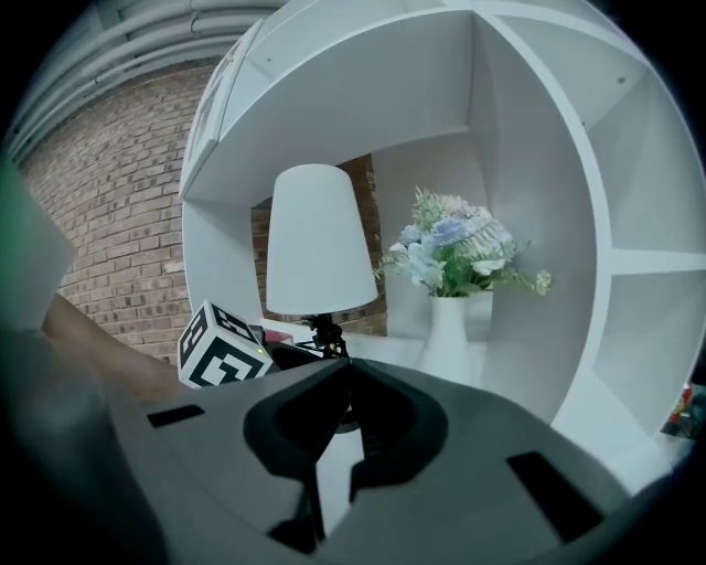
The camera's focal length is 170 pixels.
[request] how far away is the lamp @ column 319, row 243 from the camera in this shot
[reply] roughly 0.166m
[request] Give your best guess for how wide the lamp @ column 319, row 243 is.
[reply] roughly 0.116m
